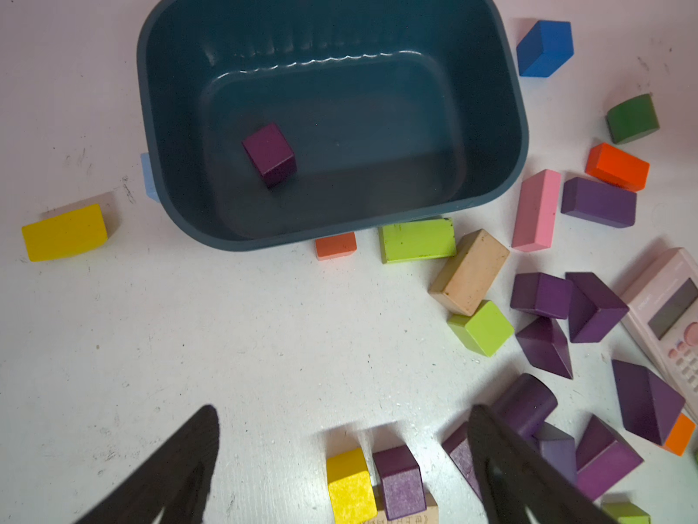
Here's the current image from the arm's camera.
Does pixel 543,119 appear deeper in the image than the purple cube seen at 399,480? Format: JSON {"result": true}
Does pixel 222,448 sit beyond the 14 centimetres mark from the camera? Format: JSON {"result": true}
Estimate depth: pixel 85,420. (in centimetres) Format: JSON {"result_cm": 20.9}
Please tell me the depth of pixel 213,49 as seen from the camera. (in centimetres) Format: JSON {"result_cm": 21.3}
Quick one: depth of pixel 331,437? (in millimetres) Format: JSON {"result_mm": 230}
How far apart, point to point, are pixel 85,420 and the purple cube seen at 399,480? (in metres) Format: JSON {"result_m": 0.229}
